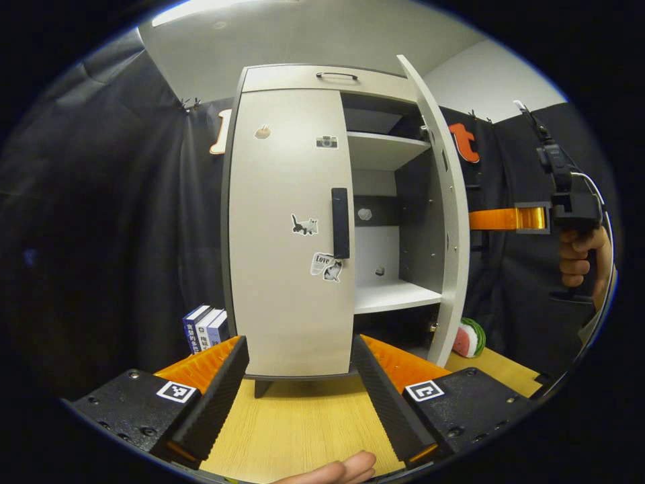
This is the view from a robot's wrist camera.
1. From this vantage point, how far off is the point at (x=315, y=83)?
408 millimetres
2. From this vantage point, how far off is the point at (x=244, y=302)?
399 millimetres
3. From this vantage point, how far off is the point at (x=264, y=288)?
403 millimetres
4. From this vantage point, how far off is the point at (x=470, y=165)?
793 millimetres
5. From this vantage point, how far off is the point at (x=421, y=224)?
584 millimetres
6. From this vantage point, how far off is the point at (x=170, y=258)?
716 millimetres
